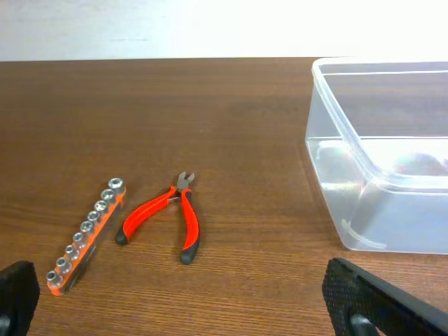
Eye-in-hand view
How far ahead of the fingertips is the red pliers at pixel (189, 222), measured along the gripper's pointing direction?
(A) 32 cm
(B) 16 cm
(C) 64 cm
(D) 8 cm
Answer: B
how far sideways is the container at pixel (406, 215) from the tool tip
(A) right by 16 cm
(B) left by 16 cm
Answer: A
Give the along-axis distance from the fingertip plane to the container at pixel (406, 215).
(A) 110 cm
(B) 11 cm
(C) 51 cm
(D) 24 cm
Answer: B
